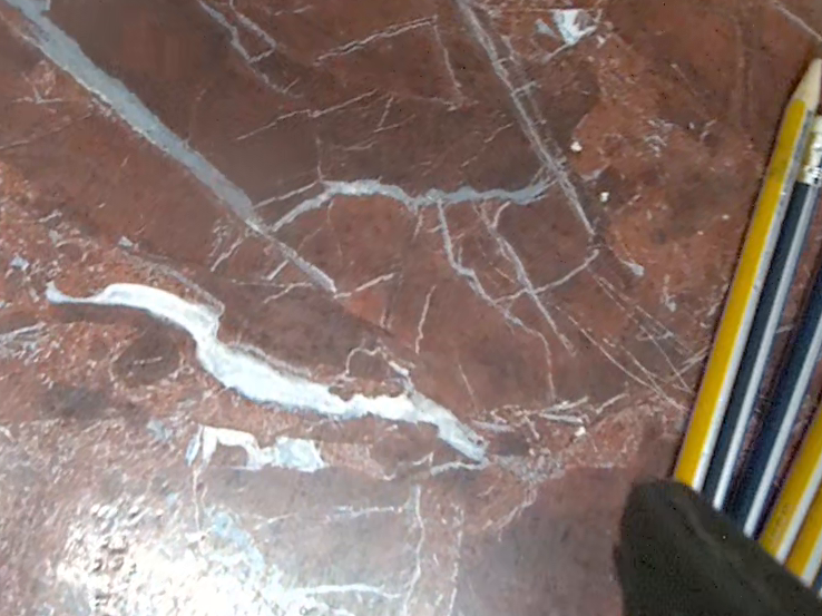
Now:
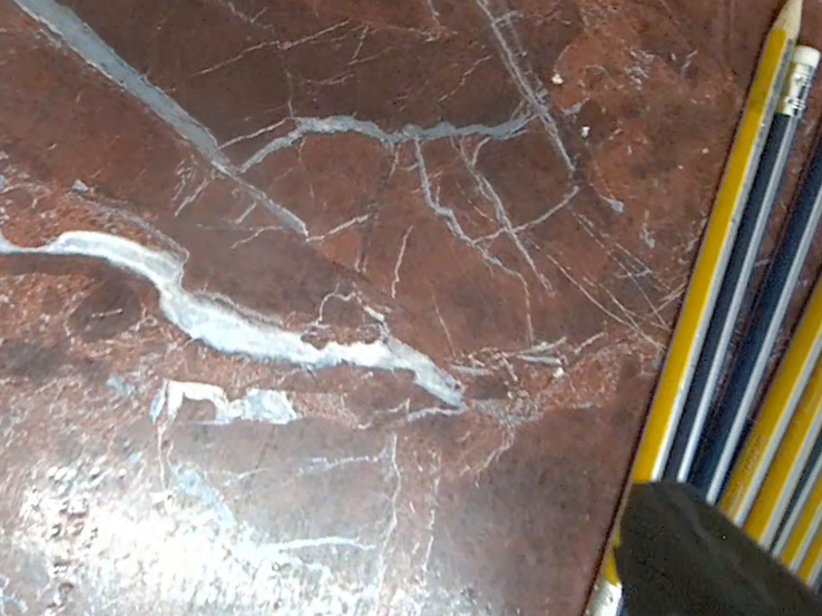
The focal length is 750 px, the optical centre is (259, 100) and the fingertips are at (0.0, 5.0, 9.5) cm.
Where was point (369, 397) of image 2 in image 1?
[393, 449]
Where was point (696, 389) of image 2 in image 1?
[720, 452]
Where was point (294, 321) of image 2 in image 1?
[322, 373]
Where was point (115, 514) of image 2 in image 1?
[152, 551]
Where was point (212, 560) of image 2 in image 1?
[242, 601]
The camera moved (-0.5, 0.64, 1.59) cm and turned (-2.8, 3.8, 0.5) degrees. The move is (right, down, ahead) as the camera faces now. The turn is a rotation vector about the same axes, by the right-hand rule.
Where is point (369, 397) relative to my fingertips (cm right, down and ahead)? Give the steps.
Same point in image 1: (393, 449)
Lens distortion: small
Without the rotation = (393, 449) rotated by (2.8, -3.8, -0.5) degrees = (343, 401)
Shift in x = 343 - 369 = -26 px
Pixels from centre = 343 - 259 = 84 px
Depth = (focal length * move right - pixels from centre * move ahead) / shift = (750 * (-0.5) - 84 * 1.59) / (-26) = (-375 - 133.56) / (-26) = -508.56 / (-26) = 19.6 cm
Right of the camera: about 2.9 cm
Down from the camera: about 7.2 cm
Offset = (right, down, depth) - fingertips = (2.9, 7.2, 19.6) - (0.0, 5.0, 9.5) = (2.9, 2.2, 10.1) cm
Would the fingertips close on that exact spot? no
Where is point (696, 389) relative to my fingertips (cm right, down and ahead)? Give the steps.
Same point in image 1: (720, 452)
Lens distortion: small
Without the rotation = (720, 452) rotated by (2.8, -3.8, -0.5) degrees = (648, 393)
Shift in x = 648 - 696 = -48 px
Pixels from centre = 648 - 259 = 389 px
Depth = (focal length * move right - pixels from centre * move ahead) / shift = (750 * (-0.5) - 389 * 1.59) / (-48) = (-375 - 618.51) / (-48) = -993.51 / (-48) = 20.7 cm
Right of the camera: about 12.1 cm
Down from the camera: about 7.5 cm
Offset = (right, down, depth) - fingertips = (12.1, 7.5, 20.7) - (0.0, 5.0, 9.5) = (12.1, 2.5, 11.2) cm
Would the fingertips close on that exact spot? no
